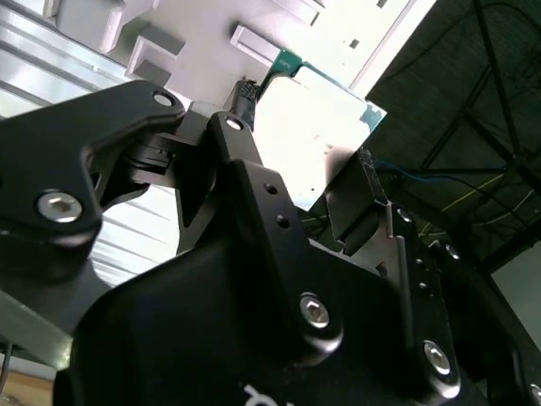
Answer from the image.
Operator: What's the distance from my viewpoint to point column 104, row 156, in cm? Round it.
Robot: 9
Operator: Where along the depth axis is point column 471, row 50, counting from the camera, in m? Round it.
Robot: 1.12
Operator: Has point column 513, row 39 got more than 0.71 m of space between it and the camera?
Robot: Yes.
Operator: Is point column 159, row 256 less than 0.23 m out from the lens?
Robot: No.
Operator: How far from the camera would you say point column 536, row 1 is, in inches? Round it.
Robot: 41
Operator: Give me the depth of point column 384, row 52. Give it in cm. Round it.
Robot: 34
